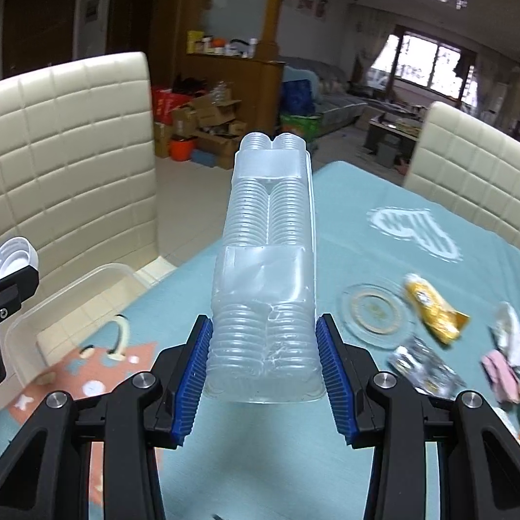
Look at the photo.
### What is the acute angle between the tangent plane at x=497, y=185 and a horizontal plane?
82°.

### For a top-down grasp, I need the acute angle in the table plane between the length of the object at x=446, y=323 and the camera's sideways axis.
63°.

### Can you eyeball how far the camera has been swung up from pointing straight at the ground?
50°.

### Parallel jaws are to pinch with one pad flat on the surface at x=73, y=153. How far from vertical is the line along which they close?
83°.

